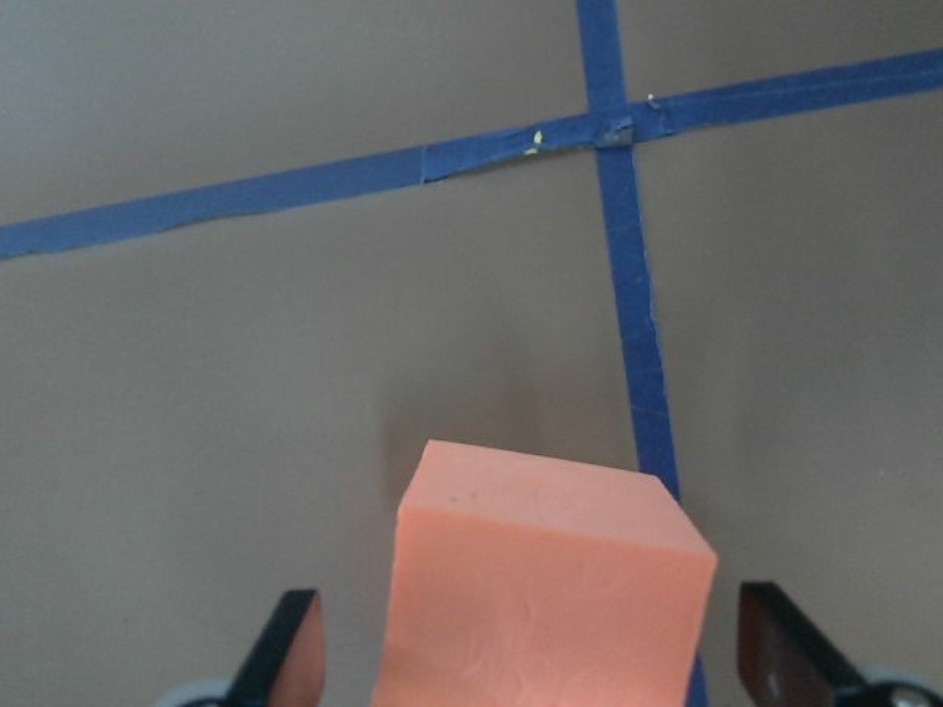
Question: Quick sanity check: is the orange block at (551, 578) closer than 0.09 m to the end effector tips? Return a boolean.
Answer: True

